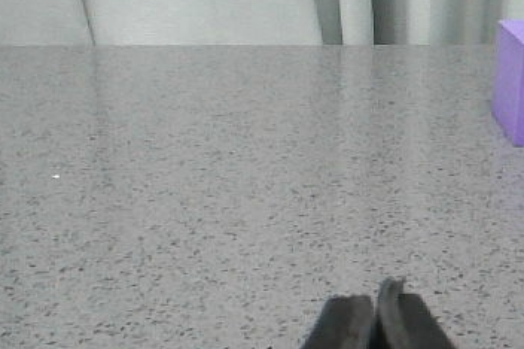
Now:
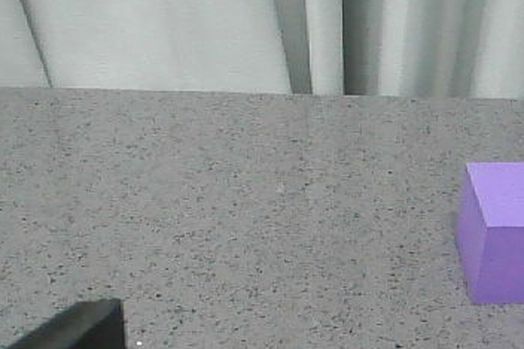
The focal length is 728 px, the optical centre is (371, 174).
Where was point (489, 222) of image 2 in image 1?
out of view
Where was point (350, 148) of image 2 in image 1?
[382, 71]
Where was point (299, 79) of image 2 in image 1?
[330, 32]
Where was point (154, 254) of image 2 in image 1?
[192, 125]
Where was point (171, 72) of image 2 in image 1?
[209, 27]
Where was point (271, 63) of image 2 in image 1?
[304, 15]
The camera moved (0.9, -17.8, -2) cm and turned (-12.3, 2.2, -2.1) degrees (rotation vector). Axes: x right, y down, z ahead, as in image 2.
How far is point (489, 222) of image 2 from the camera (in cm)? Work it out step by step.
Same point in image 1: out of view, so can't triangulate
Depth ~ 39.5 cm
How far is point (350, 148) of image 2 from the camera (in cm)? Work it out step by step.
Same point in image 1: (382, 71)
Lens distortion: small
Without the rotation = (382, 71) rotated by (12.3, -2.2, 2.1) degrees = (361, -96)
Shift in y = -96 - 148 = -244 px
Pixels from centre = -96 - 174 = -270 px
Depth = (focal length * move down - pixels from centre * move ahead) / shift = (728 * (-17.8) - (-270) * (-2)) / (-244) = (-12958.4 - 540) / (-244) = -13498.4 / (-244) = 55.3 cm
